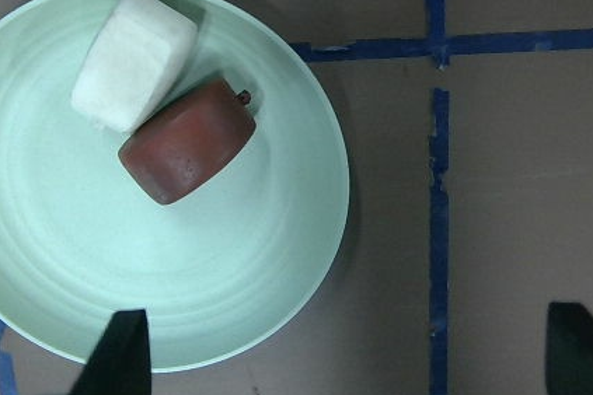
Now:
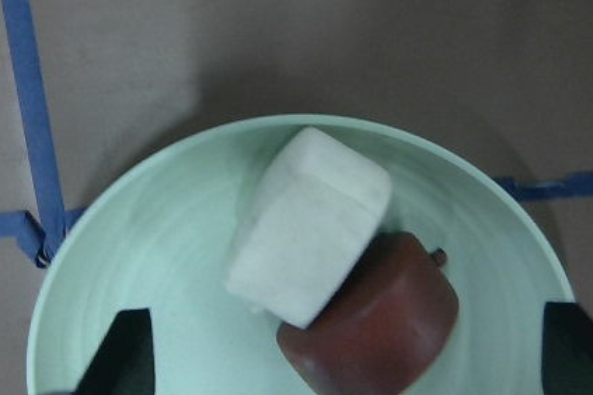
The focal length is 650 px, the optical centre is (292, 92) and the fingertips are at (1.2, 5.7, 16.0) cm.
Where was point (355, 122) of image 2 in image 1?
out of view
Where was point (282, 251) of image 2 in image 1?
[107, 73]
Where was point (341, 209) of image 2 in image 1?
[147, 40]
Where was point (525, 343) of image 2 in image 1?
[313, 166]
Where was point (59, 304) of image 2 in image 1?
out of view
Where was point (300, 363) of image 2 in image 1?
[129, 164]
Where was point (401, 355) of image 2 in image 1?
[201, 154]
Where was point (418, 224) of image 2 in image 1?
[234, 75]
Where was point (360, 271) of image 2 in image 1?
[178, 99]
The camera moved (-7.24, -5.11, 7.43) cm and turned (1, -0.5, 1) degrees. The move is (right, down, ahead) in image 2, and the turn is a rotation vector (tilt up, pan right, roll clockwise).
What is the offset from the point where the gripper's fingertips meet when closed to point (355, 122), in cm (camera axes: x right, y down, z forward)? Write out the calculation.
Match in image 1: out of view, so can't triangulate
Estimated depth: about 21.2 cm
Right of the camera = (x - centre x) * depth / focal length = (355 - 292) * 21.2 / 650 = 2.1 cm
Down from the camera = (y - centre y) * depth / focal length = (122 - 92) * 21.2 / 650 = 1.0 cm
From the fingertips = (right, down, depth) - fingertips = (2.1, 1.0, 21.2) - (1.2, 5.7, 16.0) = (0.9, -4.7, 5.2) cm
Between the fingers? no
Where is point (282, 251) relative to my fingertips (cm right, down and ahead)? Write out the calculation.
Match in image 1: (107, 73)
Lens distortion: small
With the camera's turn undone = (107, 73) rotated by (-1, 0.5, -1) degrees = (113, 88)
Disparity in x = 113 - 282 = -169 px
Pixels from centre = 113 - 292 = -179 px
Depth = (focal length * move right - pixels from centre * move ahead) / disparity = (650 * (-7.24) - (-179) * 7.43) / (-169) = (-4706 - (-1329.97)) / (-169) = -3376.03 / (-169) = 20.0 cm
Right of the camera = (x - centre x) * depth / focal length = (282 - 292) * 20.0 / 650 = -0.3 cm
Down from the camera = (y - centre y) * depth / focal length = (251 - 92) * 20.0 / 650 = 4.9 cm
From the fingertips = (right, down, depth) - fingertips = (-0.3, 4.9, 20.0) - (1.2, 5.7, 16.0) = (-1.5, -0.8, 4.0) cm
Between the fingers? no
